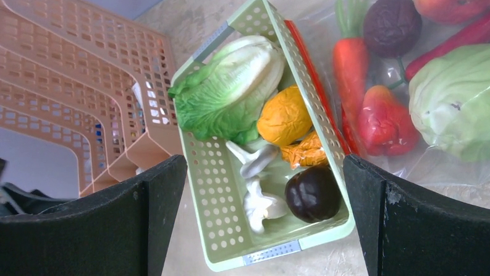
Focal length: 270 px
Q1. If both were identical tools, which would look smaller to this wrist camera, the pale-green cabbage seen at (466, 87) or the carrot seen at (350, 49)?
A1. The carrot.

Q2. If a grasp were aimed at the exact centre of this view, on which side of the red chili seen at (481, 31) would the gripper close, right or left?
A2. Left.

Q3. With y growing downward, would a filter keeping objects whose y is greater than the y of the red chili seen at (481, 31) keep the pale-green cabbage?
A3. Yes.

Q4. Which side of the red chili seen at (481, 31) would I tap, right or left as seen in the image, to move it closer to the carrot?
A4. Right.

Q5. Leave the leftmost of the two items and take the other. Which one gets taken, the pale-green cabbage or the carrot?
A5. The pale-green cabbage.

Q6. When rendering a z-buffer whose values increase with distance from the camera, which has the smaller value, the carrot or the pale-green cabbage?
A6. The pale-green cabbage.

